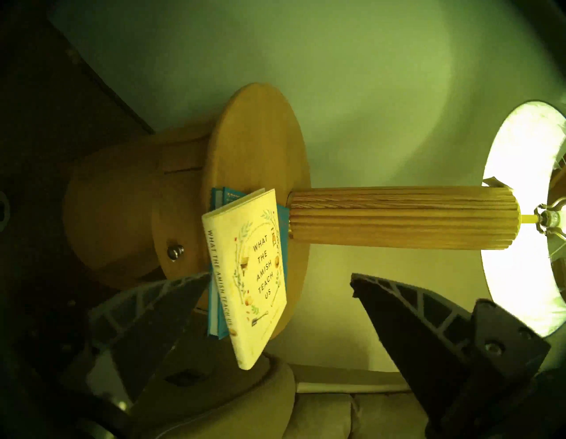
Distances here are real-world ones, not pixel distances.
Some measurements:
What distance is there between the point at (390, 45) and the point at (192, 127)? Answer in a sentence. Measured point to point, the point at (390, 45) and the point at (192, 127) are 450 mm apart.
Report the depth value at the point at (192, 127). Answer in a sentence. The distance from the camera to the point at (192, 127) is 302 mm.
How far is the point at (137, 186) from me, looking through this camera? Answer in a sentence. The depth of the point at (137, 186) is 377 mm.
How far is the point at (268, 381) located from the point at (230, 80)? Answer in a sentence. The actual distance between the point at (268, 381) and the point at (230, 80) is close to 751 mm.
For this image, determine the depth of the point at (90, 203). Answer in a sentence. Relative to the camera, the point at (90, 203) sits at a depth of 417 mm.
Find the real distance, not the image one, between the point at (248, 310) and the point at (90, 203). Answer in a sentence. The actual distance between the point at (248, 310) and the point at (90, 203) is close to 451 mm.
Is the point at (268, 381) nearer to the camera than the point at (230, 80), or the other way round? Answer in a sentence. Checking the point at (230, 80) against the point at (268, 381), the one with less depth is the point at (268, 381).
